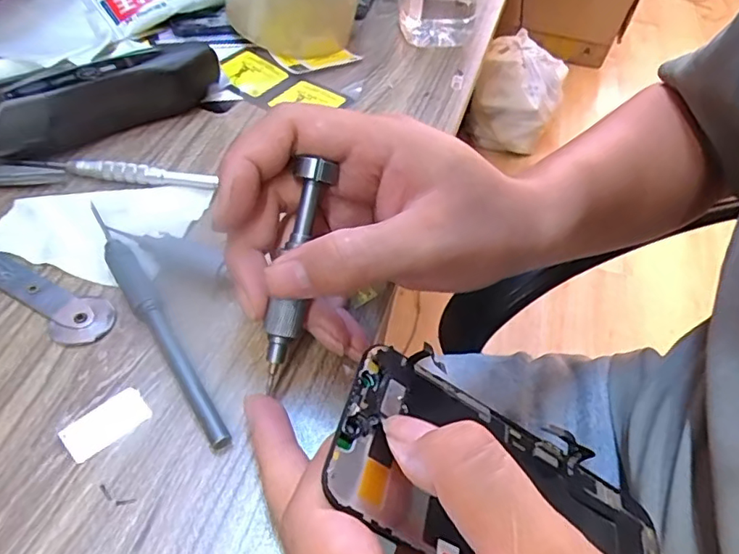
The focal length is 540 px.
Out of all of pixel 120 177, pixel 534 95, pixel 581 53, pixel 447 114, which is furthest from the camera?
pixel 581 53

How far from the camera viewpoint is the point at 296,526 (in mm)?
154

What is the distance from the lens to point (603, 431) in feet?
1.188

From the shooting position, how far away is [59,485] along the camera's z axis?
201 mm

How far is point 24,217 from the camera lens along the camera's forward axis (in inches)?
11.08

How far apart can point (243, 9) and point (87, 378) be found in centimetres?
38.1

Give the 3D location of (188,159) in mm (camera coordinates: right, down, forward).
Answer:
(-110, -72, 331)

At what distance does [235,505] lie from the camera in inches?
7.98

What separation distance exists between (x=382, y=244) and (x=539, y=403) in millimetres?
250

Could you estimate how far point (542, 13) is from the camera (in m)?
1.708

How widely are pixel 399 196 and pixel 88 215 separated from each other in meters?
0.168

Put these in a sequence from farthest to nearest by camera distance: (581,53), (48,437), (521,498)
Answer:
(581,53) → (48,437) → (521,498)

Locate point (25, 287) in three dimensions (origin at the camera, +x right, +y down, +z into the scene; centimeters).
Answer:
(-16.1, 0.5, 25.5)

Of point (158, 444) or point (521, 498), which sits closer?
point (521, 498)

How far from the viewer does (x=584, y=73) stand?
6.124 feet

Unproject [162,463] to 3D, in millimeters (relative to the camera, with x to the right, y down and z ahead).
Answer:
(-80, 72, 210)

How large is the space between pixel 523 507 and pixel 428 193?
4.73 inches

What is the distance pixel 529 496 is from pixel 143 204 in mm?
249

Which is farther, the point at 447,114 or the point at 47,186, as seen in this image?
the point at 447,114

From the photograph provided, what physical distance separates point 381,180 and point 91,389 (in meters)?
0.149

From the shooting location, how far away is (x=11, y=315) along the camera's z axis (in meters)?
0.246

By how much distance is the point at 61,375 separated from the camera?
0.230 metres

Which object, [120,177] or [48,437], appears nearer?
[48,437]
